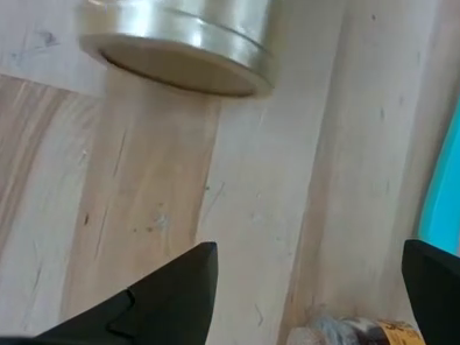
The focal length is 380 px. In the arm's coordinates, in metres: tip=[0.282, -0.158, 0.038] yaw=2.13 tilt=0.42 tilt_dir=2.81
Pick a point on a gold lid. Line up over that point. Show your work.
Gold lid: pixel (185, 29)
Spot straight below the gripper: (262, 225)
Error right in the image ≈ -0.033 m
Error up in the image ≈ 0.063 m
Image right, in the arm's axes = (cos(yaw), sin(yaw)) = (cos(2.13), sin(2.13)) = (-0.531, 0.848)
Image up, in the arm's axes = (-sin(yaw), cos(yaw)) = (-0.848, -0.531)
Move = error right * image right + error up * image up = -0.033 * (-0.531, 0.848) + 0.063 * (-0.848, -0.531) = (-0.036, -0.061) m
New position = tip + move = (0.282, -0.158) + (-0.036, -0.061) = (0.246, -0.219) m
Distance to move = sqrt((-0.036)^2 + (-0.061)^2) = 0.071 m
Already lined up (within 0.02 m)? 0.071 >= 0.02, so no
